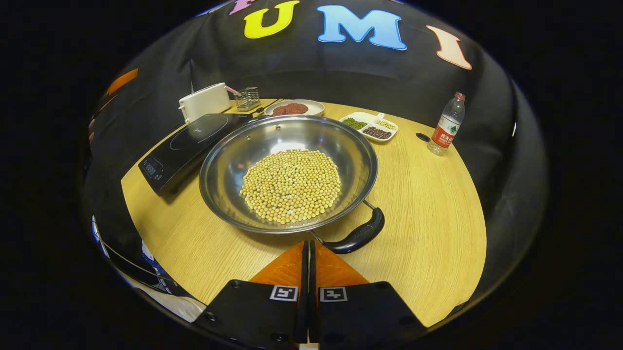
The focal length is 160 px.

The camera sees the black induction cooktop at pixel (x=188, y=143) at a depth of 296 mm.
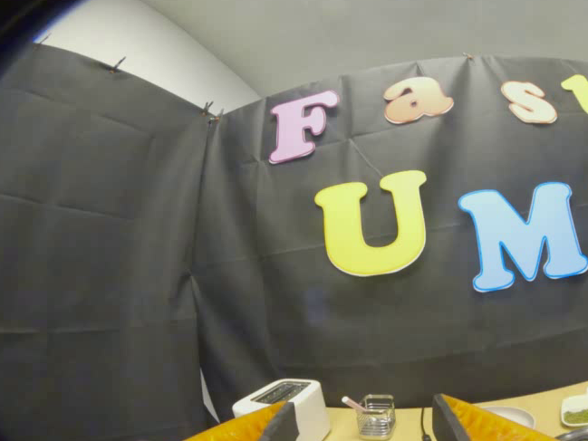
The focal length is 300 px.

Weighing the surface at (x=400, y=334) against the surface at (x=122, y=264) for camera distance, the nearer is the surface at (x=400, y=334).
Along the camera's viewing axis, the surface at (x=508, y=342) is 562 mm out.
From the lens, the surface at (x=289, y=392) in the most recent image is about 550 mm away.
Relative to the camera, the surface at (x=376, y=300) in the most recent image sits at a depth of 771 mm.
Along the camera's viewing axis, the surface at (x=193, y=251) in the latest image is 1135 mm out.
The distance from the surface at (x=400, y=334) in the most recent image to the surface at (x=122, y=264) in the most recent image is 932 mm.
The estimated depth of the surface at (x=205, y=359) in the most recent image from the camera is 966 mm.
